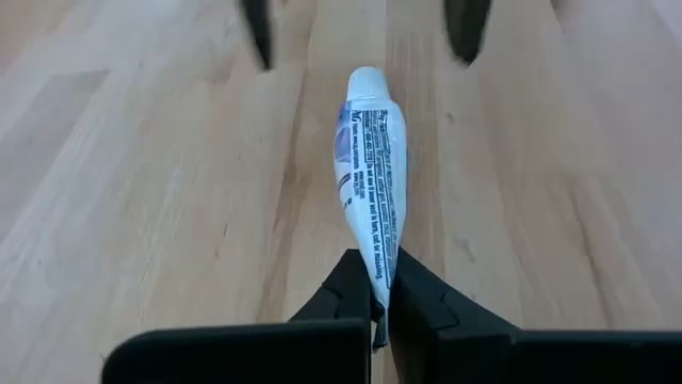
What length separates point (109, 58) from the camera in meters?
0.24

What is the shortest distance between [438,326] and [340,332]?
0.03m

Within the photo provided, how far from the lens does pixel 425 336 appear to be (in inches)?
2.47

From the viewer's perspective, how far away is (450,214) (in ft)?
0.44

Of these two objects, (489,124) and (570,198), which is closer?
(570,198)

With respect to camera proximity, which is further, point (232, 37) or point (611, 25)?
point (232, 37)

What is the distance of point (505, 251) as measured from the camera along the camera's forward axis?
0.401 ft

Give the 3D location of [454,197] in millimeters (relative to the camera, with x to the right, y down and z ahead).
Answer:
(44, 1, 137)

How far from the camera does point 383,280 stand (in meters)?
0.08

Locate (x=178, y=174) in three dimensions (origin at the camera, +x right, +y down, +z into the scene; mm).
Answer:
(-81, -11, 169)

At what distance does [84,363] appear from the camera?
128 millimetres

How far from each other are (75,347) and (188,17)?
222 mm

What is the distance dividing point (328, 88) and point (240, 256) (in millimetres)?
99

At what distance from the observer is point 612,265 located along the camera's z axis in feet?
0.37

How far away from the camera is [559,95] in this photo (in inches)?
6.09

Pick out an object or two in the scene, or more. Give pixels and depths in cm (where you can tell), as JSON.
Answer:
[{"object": "white tube", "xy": [373, 176]}, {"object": "wooden table", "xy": [160, 192], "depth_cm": 16.5}]

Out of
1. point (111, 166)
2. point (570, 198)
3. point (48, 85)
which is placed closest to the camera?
point (570, 198)

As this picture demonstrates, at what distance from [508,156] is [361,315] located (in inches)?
4.31
